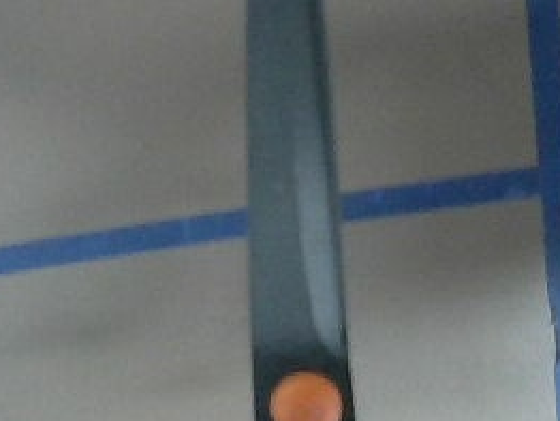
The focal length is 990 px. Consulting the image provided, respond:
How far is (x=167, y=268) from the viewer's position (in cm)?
33.1

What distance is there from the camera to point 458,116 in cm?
32.3

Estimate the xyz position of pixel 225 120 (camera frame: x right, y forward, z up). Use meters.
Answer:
(-0.018, 0.326, 0.029)

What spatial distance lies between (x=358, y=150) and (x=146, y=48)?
0.250 ft

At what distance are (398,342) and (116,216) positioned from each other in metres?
0.103

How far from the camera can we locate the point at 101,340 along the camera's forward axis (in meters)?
0.335

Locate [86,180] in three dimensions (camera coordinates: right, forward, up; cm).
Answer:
(-6.5, 33.0, 1.0)

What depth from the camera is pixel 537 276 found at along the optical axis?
32.9cm

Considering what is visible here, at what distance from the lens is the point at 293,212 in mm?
144

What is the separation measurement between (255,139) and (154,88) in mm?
186

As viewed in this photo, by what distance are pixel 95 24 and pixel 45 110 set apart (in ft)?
0.106

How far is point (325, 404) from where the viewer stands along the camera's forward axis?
14.3 cm

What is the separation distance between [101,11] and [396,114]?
10.1 cm

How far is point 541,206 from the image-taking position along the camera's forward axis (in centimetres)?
32.6

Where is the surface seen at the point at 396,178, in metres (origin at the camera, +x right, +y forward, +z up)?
(0.038, 0.326, 0.010)

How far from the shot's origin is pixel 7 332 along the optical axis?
0.338 meters

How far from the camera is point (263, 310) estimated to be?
0.477 feet

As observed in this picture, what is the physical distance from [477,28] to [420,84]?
2.4 centimetres
